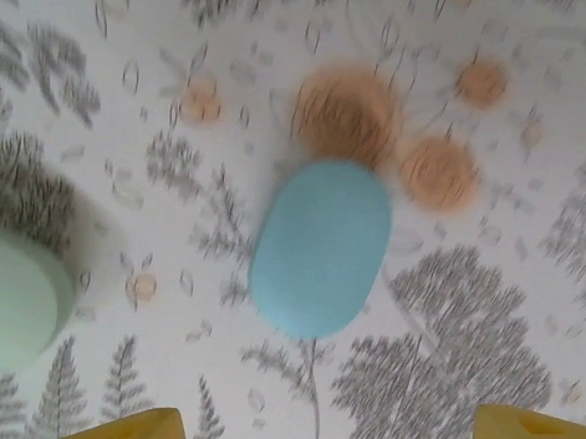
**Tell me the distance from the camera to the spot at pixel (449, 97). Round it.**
18 cm

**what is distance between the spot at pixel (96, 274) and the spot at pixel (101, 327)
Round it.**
2 cm

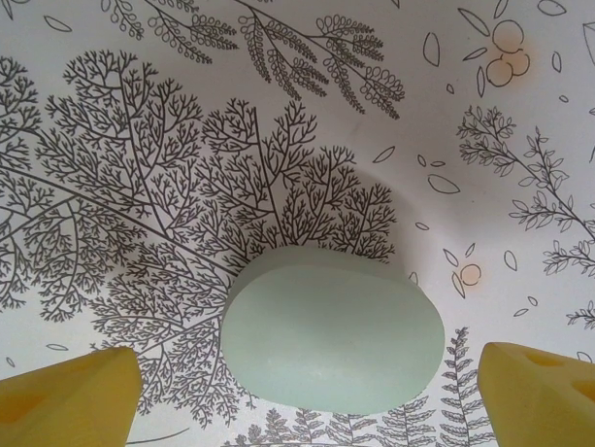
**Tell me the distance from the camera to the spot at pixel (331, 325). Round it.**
9 cm

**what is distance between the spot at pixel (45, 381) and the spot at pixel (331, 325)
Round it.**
6 cm

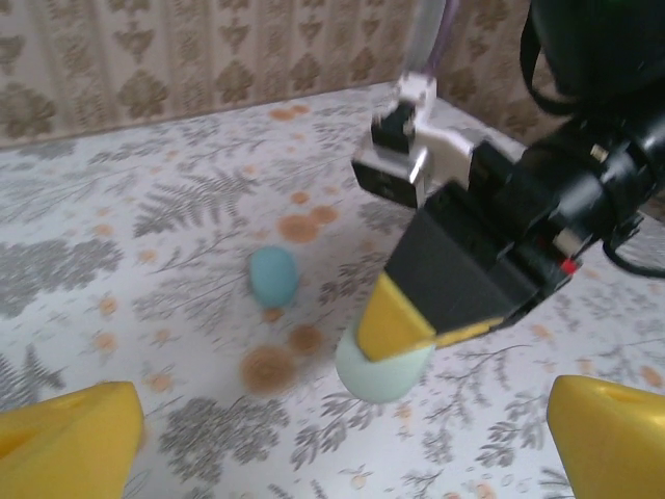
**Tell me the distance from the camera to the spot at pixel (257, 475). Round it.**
26 cm

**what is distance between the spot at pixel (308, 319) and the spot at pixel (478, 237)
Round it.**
22 cm

